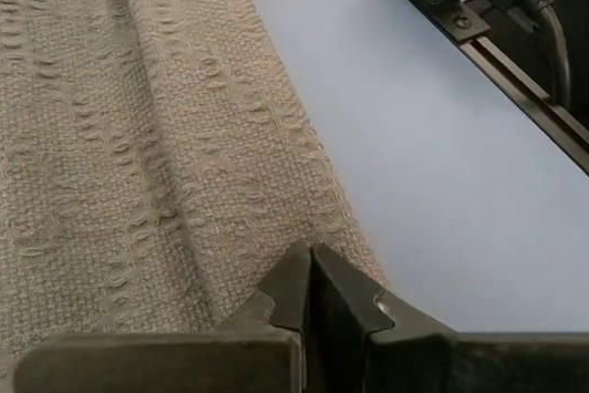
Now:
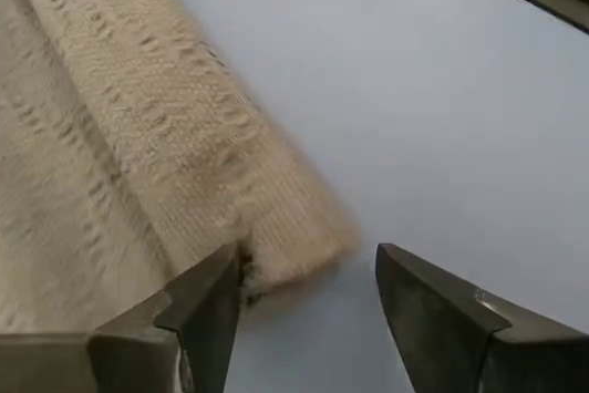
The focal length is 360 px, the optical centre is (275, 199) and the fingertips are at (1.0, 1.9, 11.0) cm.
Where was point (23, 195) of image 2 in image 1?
[54, 206]
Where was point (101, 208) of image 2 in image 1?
[138, 249]
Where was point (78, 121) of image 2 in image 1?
[138, 144]
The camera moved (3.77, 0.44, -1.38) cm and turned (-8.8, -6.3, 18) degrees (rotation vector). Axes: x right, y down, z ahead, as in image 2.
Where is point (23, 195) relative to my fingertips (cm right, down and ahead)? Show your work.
Same point in image 1: (54, 206)
Lens distortion: small
Corrected for the turn = (54, 206) rotated by (8.8, 6.3, -18) degrees = (109, 211)
Parallax in x = 109 − 23 = 86 px
Pixels from centre = 109 − 275 = -166 px
Depth = (focal length × move right − pixels from centre × move ahead) ÷ parallax = (360 × 3.77 − (-166) × (-1.38)) ÷ 86 = (1357.2 − 229.08) ÷ 86 = 1128.12 ÷ 86 = 13.1 cm
Right of the camera = (x − centre x) × depth ÷ focal length = (23 − 275) × 13.1 ÷ 360 = -9.2 cm
Down from the camera = (y − centre y) × depth ÷ focal length = (195 − 199) × 13.1 ÷ 360 = -0.1 cm
From the fingertips = (right, down, depth) − fingertips = (-9.2, -0.1, 13.1) − (1.0, 1.9, 11.0) = (-10.2, -2.0, 2.1) cm
Is that point where the fingertips would close? no
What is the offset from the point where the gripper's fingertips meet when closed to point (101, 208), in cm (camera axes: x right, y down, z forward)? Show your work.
Same point in image 1: (138, 249)
Lens distortion: small
Corrected for the turn = (138, 249) rotated by (8.8, 6.3, -18) degrees = (195, 225)
Parallax in x = 195 − 101 = 94 px
Pixels from centre = 195 − 275 = -80 px
Depth = (focal length × move right − pixels from centre × move ahead) ÷ parallax = (360 × 3.77 − (-80) × (-1.38)) ÷ 94 = (1357.2 − 110.4) ÷ 94 = 1246.8 ÷ 94 = 13.3 cm
Right of the camera = (x − centre x) × depth ÷ focal length = (101 − 275) × 13.3 ÷ 360 = -6.4 cm
Down from the camera = (y − centre y) × depth ÷ focal length = (208 − 199) × 13.3 ÷ 360 = 0.3 cm
From the fingertips = (right, down, depth) − fingertips = (-6.4, 0.3, 13.3) − (1.0, 1.9, 11.0) = (-7.4, -1.6, 2.3) cm
Is that point where the fingertips would close? no
